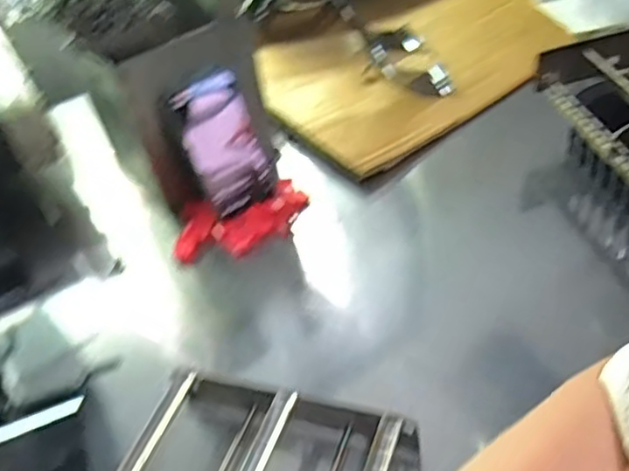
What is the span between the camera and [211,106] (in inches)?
27.49

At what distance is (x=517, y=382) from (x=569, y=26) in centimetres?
72.7

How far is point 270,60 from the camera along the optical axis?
0.945 m

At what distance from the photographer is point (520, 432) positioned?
0.339 meters

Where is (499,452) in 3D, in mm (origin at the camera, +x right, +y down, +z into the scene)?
(99, 115, 336)

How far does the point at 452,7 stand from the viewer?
100.9cm

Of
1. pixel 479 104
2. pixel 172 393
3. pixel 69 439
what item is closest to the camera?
pixel 172 393

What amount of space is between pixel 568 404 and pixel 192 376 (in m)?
0.313

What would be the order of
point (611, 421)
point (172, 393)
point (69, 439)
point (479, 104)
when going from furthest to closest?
point (479, 104) → point (69, 439) → point (172, 393) → point (611, 421)

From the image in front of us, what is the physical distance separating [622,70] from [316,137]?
0.406 m

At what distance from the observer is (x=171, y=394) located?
54.4cm

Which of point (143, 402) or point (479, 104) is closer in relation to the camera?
point (143, 402)

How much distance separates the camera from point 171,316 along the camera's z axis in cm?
98.9

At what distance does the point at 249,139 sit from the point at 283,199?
0.080m

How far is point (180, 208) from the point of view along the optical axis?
77.2 cm

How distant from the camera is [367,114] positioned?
2.698 feet

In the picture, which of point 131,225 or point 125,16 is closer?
point 125,16

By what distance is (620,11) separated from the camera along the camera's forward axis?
96.6 cm

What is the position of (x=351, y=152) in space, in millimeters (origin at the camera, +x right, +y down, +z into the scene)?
(49, -105, 800)

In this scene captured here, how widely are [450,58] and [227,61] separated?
32.7cm

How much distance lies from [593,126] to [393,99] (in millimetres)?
267

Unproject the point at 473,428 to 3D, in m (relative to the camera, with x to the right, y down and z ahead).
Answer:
(0.333, 0.397, 1.311)

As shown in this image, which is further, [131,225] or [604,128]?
[131,225]
